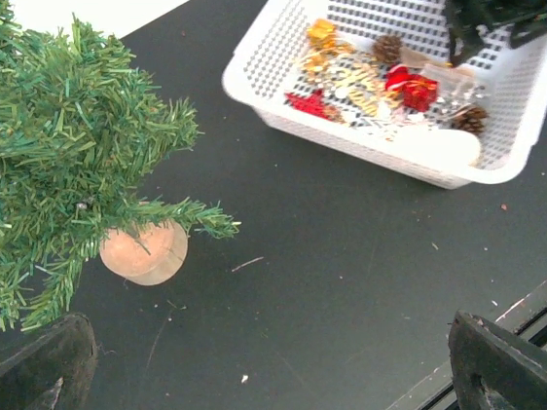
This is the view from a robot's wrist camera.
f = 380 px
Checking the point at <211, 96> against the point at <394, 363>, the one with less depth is the point at <394, 363>.
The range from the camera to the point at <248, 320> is 18 in.
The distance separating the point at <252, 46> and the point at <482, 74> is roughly 13 in.
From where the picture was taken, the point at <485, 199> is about 19 in away.
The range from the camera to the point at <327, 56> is 23 in.
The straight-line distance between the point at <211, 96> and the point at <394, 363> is 17 in.
